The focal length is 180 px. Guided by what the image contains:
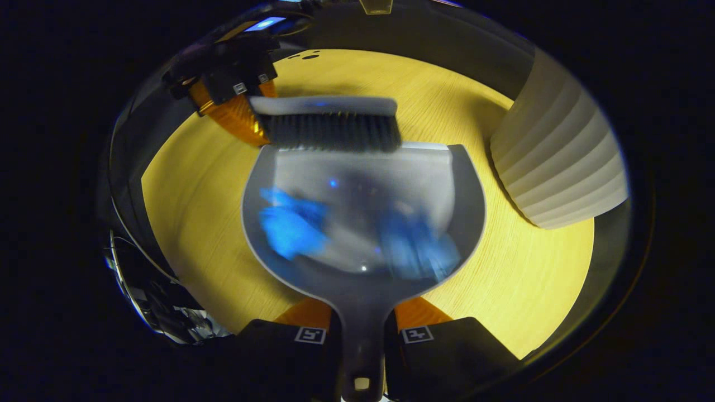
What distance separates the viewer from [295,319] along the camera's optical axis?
0.078 metres

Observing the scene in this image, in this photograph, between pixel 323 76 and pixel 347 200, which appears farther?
pixel 323 76

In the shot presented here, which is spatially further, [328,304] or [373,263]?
[373,263]

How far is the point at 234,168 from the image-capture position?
0.194 m

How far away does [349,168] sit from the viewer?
0.548 feet

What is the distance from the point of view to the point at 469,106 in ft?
0.744

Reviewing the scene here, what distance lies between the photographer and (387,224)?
154mm

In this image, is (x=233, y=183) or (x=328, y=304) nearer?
(x=328, y=304)

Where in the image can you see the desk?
(190, 201)

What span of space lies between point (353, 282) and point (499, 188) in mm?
208

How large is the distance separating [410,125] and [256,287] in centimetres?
28.2

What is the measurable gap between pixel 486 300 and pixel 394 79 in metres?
0.407

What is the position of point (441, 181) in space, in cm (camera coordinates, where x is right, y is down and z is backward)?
(8.0, -2.7, -16.0)

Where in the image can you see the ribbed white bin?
(558, 162)

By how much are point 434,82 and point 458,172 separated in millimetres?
264

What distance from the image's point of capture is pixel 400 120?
0.207 metres

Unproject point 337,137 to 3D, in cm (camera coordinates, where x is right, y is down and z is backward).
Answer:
(-1.9, -7.1, -15.5)

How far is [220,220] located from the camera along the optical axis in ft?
0.565

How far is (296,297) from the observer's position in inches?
5.71
